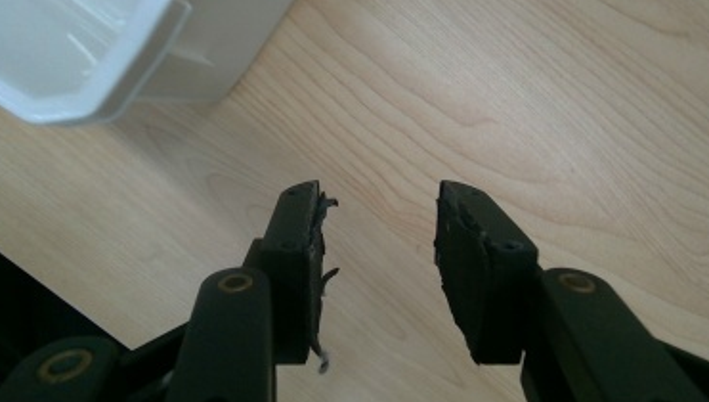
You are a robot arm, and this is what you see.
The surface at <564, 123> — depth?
Roughly 22.9 cm from the viewpoint.
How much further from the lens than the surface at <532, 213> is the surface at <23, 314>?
13.0 cm behind.
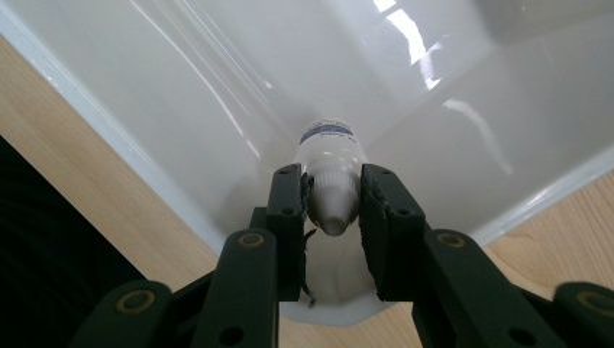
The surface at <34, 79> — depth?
Roughly 20.9 cm from the viewpoint.
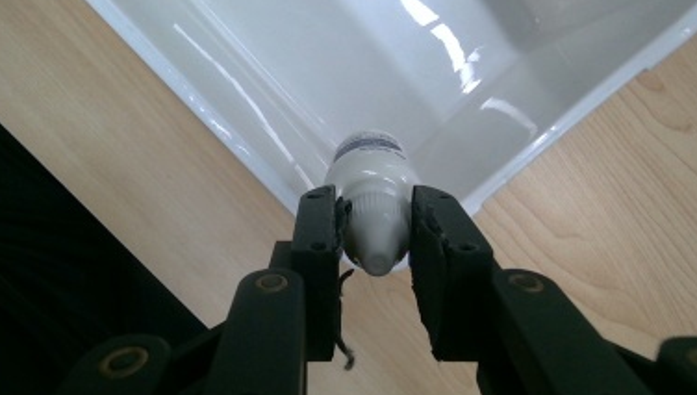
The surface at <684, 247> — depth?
Roughly 28.4 cm from the viewpoint.
